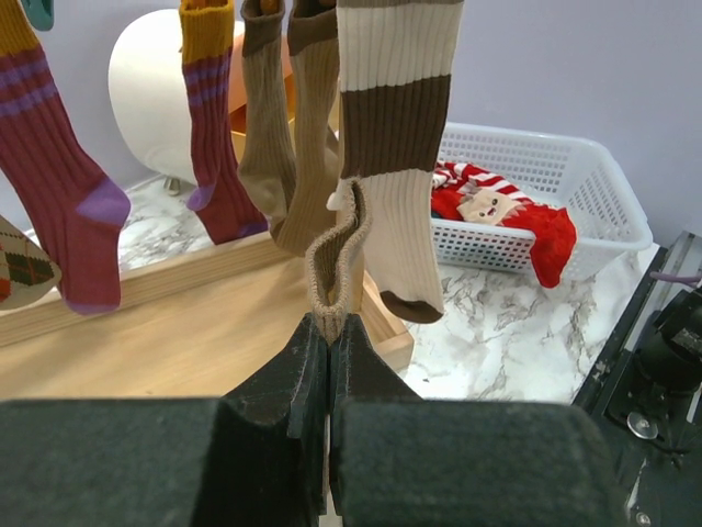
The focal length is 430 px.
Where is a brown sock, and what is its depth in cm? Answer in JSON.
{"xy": [332, 253], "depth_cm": 13.0}
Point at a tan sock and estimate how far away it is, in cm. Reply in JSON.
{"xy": [313, 43], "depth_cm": 28.2}
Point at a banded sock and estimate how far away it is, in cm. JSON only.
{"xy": [77, 208], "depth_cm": 39.9}
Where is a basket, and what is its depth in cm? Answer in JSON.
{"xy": [572, 172], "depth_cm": 70.8}
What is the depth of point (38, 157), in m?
0.36
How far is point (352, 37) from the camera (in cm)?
17.0
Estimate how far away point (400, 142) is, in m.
0.20
